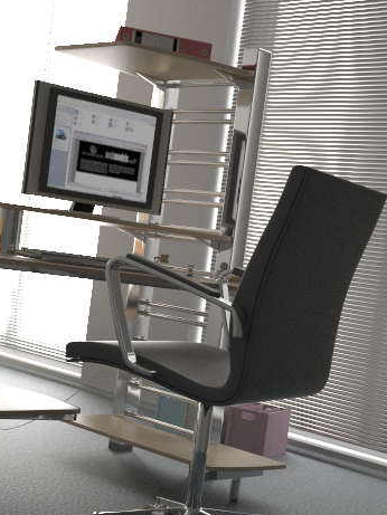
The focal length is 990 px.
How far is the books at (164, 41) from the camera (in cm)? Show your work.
Edges: (118, 31), (211, 51)
Actual span ≈ 33.9 cm
Apparent span = √((211 − 118)² + (51 − 31)²) = 95 px
Depth = focal length × actual span ÷ apparent span = 990 × 33.9 ÷ 95 = 353.3 cm
